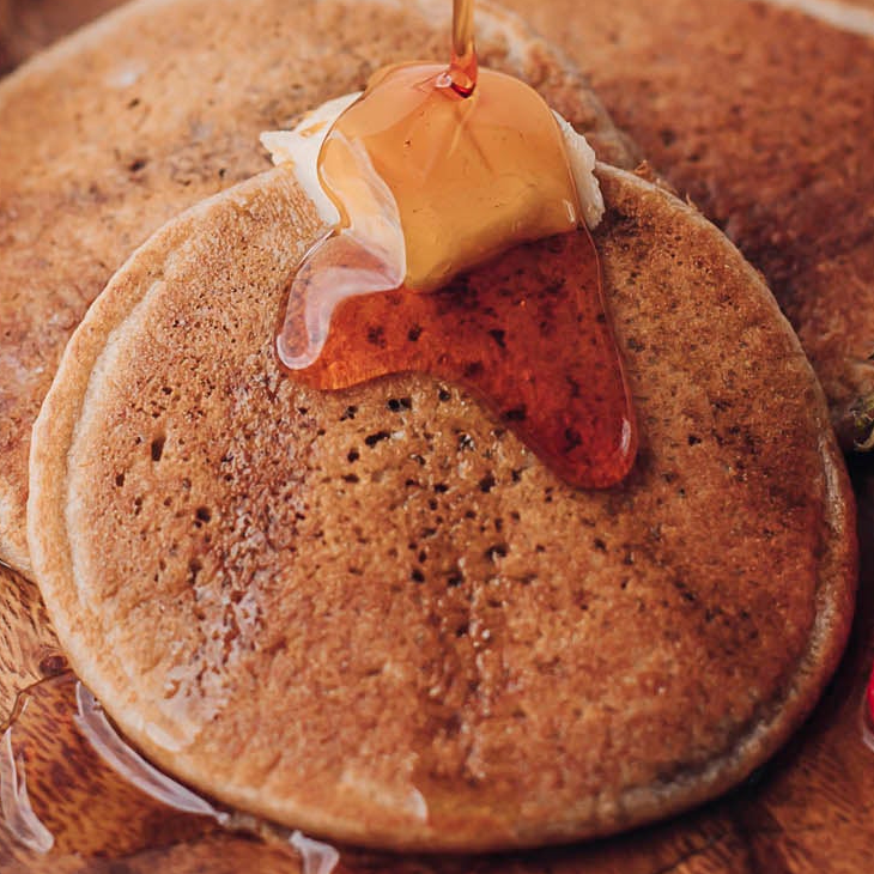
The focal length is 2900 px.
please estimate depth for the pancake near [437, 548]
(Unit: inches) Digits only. 13.1
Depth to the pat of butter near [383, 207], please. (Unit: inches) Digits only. 13.6
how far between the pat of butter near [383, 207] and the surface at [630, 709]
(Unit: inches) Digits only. 2.6
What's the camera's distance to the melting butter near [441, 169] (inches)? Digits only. 13.5
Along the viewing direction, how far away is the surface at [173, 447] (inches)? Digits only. 13.4
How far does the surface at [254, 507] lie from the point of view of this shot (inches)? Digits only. 13.2
